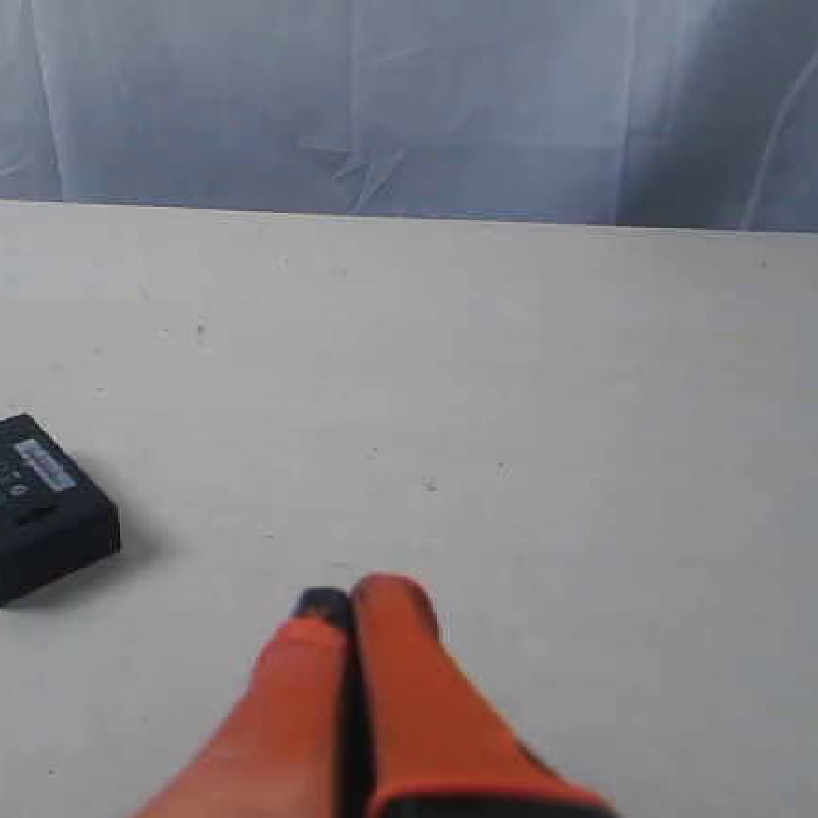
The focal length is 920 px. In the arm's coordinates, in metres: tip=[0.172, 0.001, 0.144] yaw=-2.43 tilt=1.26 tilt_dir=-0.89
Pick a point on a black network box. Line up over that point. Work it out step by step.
Black network box: at (14, 507)
Going straight down, the gripper lands: below the picture
Gap right in the picture ≈ -0.115 m
Gap up in the picture ≈ 0.190 m
Picture right, in the arm's axes = (cos(yaw), sin(yaw)) = (cos(-2.43), sin(-2.43)) = (-0.757, -0.653)
Picture up, in the arm's axes = (-sin(yaw), cos(yaw)) = (0.653, -0.757)
Move = gap right * picture right + gap up * picture up = -0.115 * (-0.757, -0.653) + 0.190 * (0.653, -0.757) = (0.211, -0.069) m
Target = tip + move = (0.172, 0.001) + (0.211, -0.069) = (0.383, -0.068) m
Distance to move = sqrt(0.211^2 + (-0.069)^2) = 0.222 m
Lined up before the move (within 0.02 m)? 0.222 >= 0.02, so no
